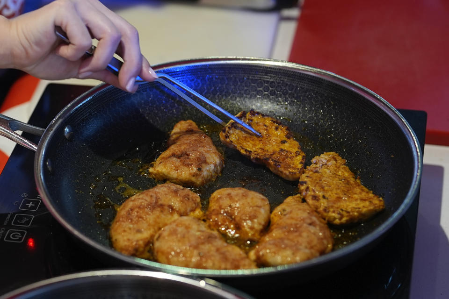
Which one is closer up, the metal tongs at (170, 85) or the seared chicken piece at (197, 247)?
seared chicken piece
Calculate the distance from the spot at (77, 209) to the seared chicken piece at (197, 247). I need it in centimetres. Leave out the unit.
11.7
Report the depth value at the spot at (113, 36). I need it in centimetres. Leave out the unit.
47.9
Quick one: depth of the spot at (8, 210)? I need it in centimetres. Leave out the unit.
50.7
What is the distance between the camera and the spot at (368, 220)? I need it in centimetres. Leave out the unit.
48.1
Tell me the distance from the camera to the spot at (77, 209). I need it in centimetres. Leave out the unit.
49.4
So how far is the metal tongs at (170, 85) from the spot at (113, 36)? I need it in centimetres. Leave out the unit.
8.6
